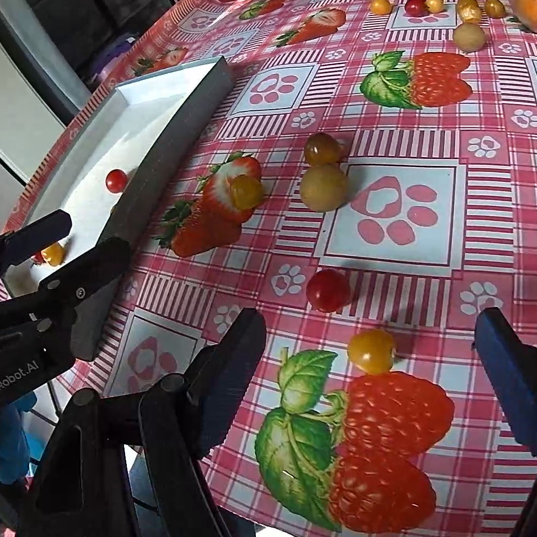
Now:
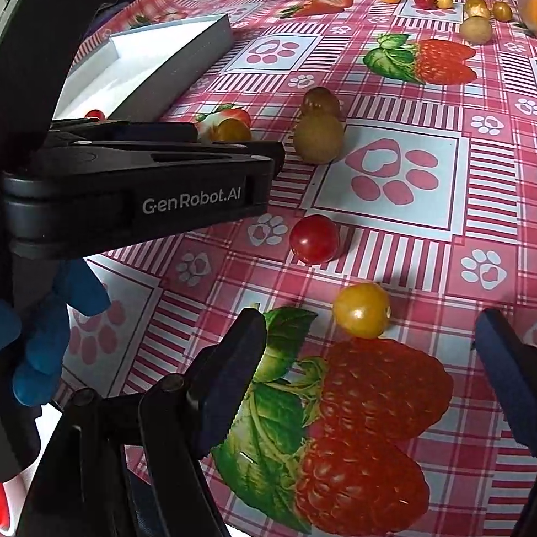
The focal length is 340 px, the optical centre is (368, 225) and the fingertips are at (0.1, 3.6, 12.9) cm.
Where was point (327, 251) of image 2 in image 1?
[338, 301]
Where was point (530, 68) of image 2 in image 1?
[526, 70]
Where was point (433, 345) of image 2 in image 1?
[436, 374]
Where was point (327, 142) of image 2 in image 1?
[329, 194]
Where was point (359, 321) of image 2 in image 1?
[368, 363]
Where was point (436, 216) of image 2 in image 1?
[437, 253]
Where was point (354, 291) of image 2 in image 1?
[365, 334]
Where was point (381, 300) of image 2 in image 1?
[387, 341]
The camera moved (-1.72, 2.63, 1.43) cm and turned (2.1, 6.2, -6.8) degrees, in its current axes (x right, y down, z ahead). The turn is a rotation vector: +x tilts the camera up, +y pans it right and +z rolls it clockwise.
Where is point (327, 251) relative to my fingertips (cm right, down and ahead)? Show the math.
Match in image 1: (338, 301)
Lens distortion: small
With the camera's turn undone = (338, 301) rotated by (-2.1, -6.2, 6.8) degrees = (290, 309)
Disparity in y = 309 - 251 = 58 px
Pixels from centre = 309 - 225 = 84 px
Depth = (focal length * move down - pixels from centre * move ahead) / disparity = (340 * 2.63 - 84 * 1.43) / 58 = (894.2 - 120.12) / 58 = 774.08 / 58 = 13.3 cm
Right of the camera = (x - centre x) * depth / focal length = (327 - 368) * 13.3 / 340 = -1.6 cm
Down from the camera = (y - centre y) * depth / focal length = (251 - 225) * 13.3 / 340 = 1.0 cm
From the fingertips = (right, down, depth) - fingertips = (-1.6, 1.0, 13.3) - (0.1, 3.6, 12.9) = (-1.7, -2.6, 0.4) cm
Would closing now pinch that exact spot? no
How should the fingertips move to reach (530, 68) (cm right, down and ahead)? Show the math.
Match in image 1: (526, 70)
Lens distortion: too large to triangulate
Depth: about 22.4 cm
Right of the camera: about 12.7 cm
Down from the camera: about -12.4 cm
From the fingertips = (right, down, depth) - fingertips = (12.7, -12.4, 22.4) - (0.1, 3.6, 12.9) = (12.6, -16.0, 9.5) cm
Would closing now pinch that exact spot? no
